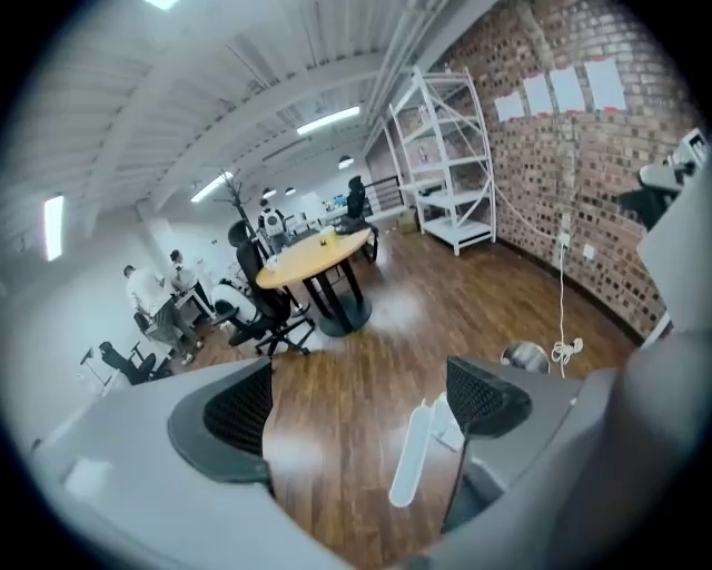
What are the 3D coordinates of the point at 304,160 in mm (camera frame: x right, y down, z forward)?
(-1610, -3523, 4265)

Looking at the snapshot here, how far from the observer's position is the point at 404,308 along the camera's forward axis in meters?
1.425

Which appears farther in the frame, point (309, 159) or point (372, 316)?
point (309, 159)

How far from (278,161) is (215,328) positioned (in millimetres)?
4637

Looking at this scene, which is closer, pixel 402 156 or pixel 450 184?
pixel 450 184

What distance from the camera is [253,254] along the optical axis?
1064 millimetres

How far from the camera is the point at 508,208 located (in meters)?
1.334

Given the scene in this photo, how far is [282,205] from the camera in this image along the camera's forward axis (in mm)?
4544

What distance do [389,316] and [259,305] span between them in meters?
1.037

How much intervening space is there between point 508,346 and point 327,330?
1.348 m

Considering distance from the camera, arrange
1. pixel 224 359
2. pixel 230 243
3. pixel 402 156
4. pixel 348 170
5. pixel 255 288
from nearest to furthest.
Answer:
pixel 230 243, pixel 255 288, pixel 224 359, pixel 402 156, pixel 348 170

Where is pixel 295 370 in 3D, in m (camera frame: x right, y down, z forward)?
(-0.514, 0.738, 1.226)

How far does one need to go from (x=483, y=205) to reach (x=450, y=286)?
1237 millimetres

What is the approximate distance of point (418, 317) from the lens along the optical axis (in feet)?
4.223

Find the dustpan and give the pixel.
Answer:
(450, 424)

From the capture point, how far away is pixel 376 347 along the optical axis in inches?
46.78

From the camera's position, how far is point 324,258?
0.954 metres

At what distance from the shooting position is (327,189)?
480.5cm
